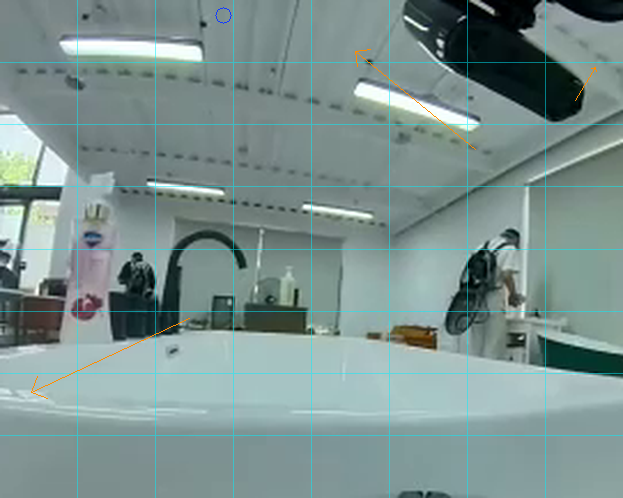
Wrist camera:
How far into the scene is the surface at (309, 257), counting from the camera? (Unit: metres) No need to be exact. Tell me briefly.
6.3m.
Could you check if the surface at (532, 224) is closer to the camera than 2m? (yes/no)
no
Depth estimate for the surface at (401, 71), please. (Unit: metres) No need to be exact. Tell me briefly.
3.0m, roughly.
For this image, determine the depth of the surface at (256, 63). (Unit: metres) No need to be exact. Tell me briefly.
Depth: 3.3m.
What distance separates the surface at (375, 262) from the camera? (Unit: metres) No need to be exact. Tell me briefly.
Its depth is about 5.9m.
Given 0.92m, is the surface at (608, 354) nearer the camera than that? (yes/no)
no
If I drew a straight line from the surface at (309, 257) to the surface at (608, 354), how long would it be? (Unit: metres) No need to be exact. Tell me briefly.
roughly 5.1m
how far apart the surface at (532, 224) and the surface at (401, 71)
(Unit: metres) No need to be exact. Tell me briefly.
Looks like 2.3m.
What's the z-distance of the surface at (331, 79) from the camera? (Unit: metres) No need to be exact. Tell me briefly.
The surface at (331, 79) sits about 3.3m away.
